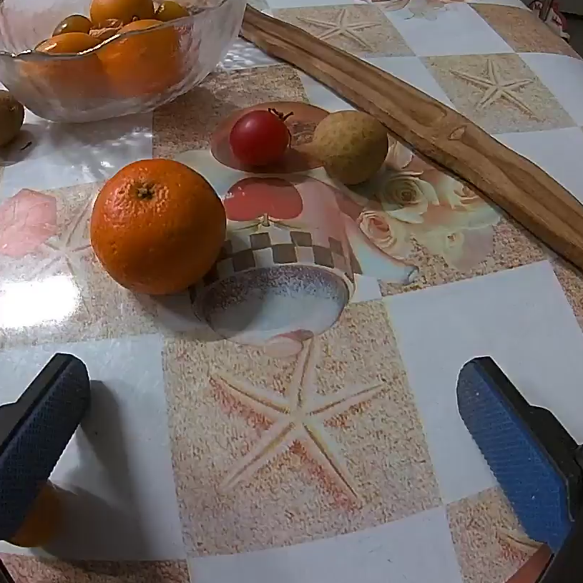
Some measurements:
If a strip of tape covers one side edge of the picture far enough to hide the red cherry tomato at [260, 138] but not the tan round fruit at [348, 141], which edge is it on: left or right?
left
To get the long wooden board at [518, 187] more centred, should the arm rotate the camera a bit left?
no
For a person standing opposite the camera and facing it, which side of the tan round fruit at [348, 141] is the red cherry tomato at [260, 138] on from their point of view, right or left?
right
